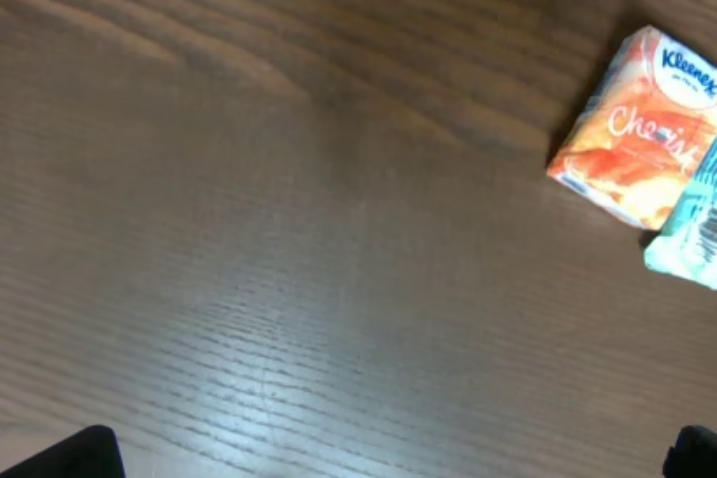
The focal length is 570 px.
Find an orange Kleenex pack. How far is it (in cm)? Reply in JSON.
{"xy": [660, 107], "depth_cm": 24.0}
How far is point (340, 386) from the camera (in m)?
0.273
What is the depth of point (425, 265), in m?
0.271
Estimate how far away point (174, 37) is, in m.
0.252
